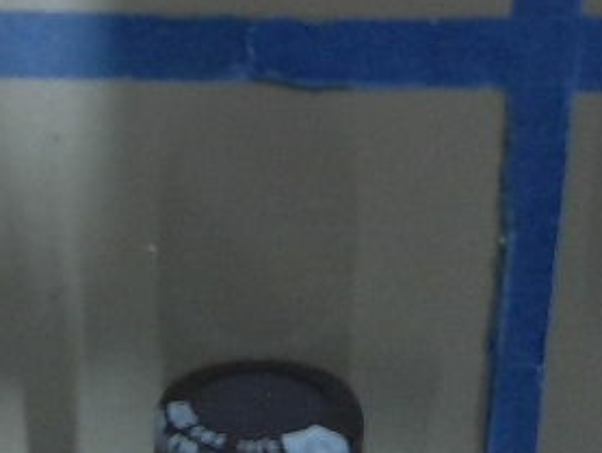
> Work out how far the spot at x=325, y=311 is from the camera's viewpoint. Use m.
That's 0.159 meters.
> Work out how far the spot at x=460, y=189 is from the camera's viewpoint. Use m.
That's 0.154 meters.
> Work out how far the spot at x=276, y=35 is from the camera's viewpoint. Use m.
That's 0.145 meters.
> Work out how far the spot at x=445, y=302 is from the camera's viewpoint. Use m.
That's 0.159 meters.
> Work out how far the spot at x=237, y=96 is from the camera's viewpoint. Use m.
That's 0.147 meters.
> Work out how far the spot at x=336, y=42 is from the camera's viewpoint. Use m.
That's 0.145 meters.
